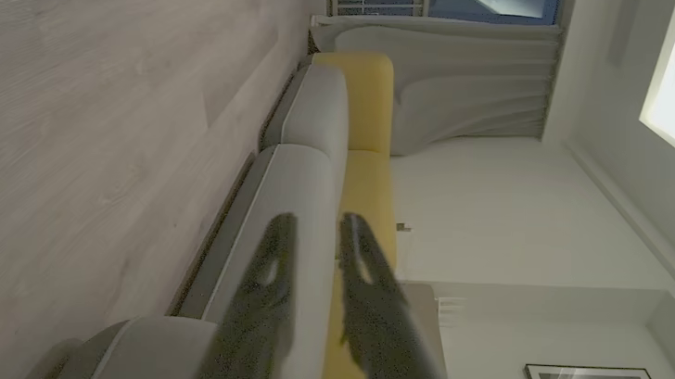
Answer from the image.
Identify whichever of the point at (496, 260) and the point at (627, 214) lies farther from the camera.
the point at (627, 214)
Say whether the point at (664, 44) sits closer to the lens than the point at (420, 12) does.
yes
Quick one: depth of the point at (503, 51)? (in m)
~3.60 m
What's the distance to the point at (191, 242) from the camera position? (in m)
~1.26 m
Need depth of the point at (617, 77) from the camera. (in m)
~3.57 m
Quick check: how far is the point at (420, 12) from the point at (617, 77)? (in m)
~1.65 m
